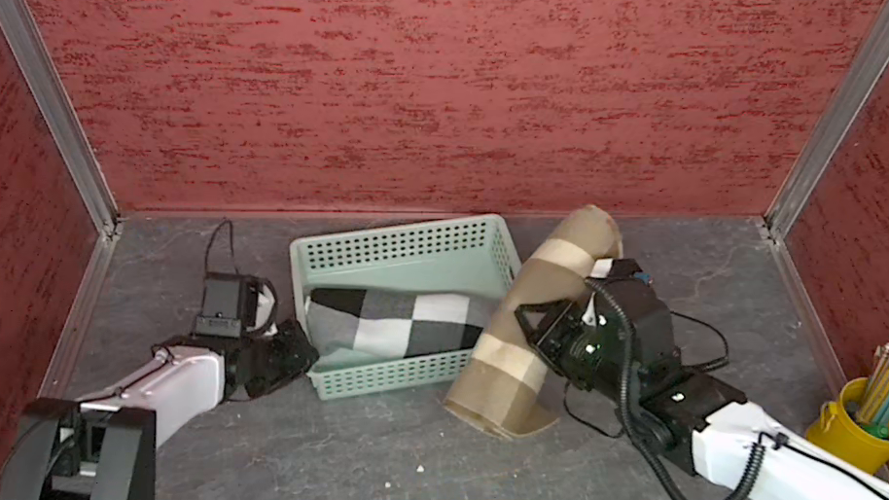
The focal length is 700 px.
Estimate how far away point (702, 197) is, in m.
1.244
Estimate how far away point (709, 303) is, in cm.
112.6
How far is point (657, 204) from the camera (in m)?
1.250
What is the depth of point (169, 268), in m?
1.163
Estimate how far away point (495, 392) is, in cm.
78.1
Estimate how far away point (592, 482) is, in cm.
93.5
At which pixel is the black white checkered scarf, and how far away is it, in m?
(346, 326), 1.010 m
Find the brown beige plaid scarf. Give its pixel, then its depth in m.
(502, 388), 0.783 m
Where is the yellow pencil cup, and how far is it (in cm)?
(835, 428), 89.1 cm
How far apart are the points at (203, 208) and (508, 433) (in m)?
0.766
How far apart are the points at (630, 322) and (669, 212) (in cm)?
72.4
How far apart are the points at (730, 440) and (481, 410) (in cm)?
27.7
